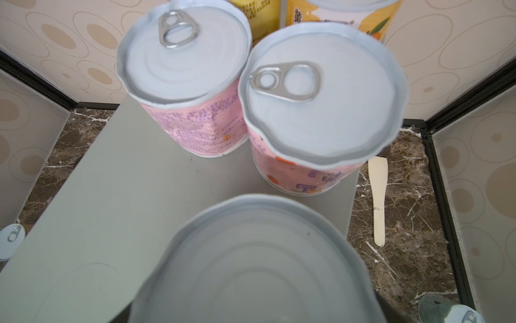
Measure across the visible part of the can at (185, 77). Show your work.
Actual span ~ 6.3 cm
Edge pixels: (119, 75), (238, 79)
Span in the image = sqrt((238 - 119)**2 + (79 - 75)**2) = 119 px
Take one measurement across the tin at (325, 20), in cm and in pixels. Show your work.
Actual span ~ 6.5 cm
Edge pixels: (286, 20), (391, 20)
Span in the image = 391 - 286 = 105 px
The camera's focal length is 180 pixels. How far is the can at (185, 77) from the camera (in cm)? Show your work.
Distance from the camera = focal length * actual span / span in the image = 180 * 6.3 / 119 = 9.5 cm
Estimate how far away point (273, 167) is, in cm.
9.7
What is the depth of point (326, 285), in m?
0.07
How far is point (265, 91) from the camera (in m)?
0.09
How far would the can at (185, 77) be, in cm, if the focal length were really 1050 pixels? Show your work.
Distance from the camera = focal length * actual span / span in the image = 1050 * 6.3 / 119 = 55.6 cm
